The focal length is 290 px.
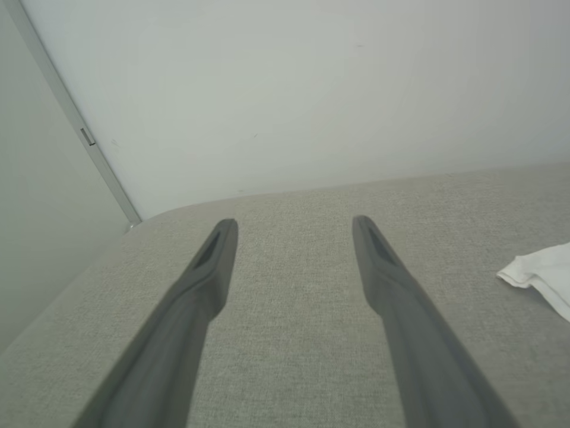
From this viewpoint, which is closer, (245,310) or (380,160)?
(245,310)

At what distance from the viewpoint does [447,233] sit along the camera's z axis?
24.7 cm

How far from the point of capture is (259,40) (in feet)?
1.50

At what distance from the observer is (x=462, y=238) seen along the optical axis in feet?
0.78

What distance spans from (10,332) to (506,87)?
33.39 inches

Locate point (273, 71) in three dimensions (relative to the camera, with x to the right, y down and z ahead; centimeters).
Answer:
(-1.9, -23.9, 47.8)

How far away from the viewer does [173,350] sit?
0.219 feet

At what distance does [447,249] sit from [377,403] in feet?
0.44

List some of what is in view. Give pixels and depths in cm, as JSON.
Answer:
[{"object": "pale wall", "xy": [345, 88], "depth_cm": 46.9}]

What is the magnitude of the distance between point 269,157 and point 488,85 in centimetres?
39.1

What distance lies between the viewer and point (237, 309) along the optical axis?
235 mm

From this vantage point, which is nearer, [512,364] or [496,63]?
[512,364]

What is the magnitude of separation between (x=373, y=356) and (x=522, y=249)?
14.8cm

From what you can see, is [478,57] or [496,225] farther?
[478,57]

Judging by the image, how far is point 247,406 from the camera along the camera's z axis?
0.563 feet

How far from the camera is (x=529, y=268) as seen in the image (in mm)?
190

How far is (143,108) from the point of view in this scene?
0.56 m

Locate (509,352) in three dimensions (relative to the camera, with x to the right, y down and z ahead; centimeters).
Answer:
(12.8, 7.9, 15.4)
